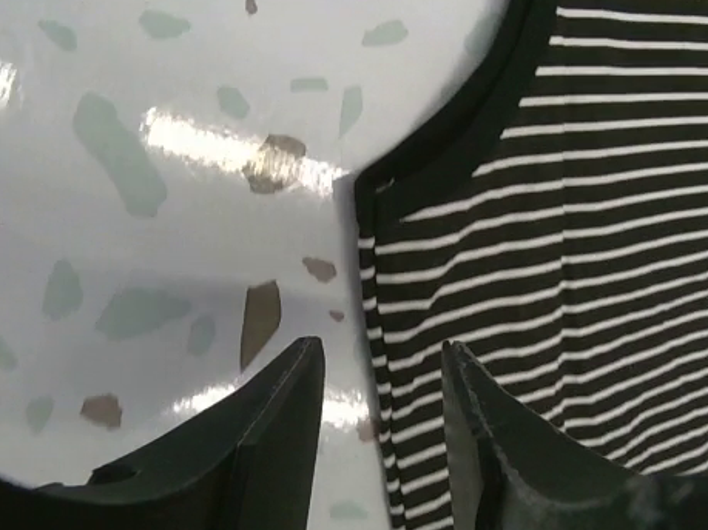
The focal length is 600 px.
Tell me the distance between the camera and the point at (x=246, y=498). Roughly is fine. 82 mm.
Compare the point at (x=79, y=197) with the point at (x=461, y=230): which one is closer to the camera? The point at (x=79, y=197).
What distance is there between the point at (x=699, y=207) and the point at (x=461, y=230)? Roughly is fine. 119 mm.
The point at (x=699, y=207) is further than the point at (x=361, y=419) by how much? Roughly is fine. 42 mm.
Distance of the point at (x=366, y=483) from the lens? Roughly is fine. 200 mm.
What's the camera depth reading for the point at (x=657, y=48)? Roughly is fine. 212 mm.
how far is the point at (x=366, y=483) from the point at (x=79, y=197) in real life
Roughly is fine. 123 mm.
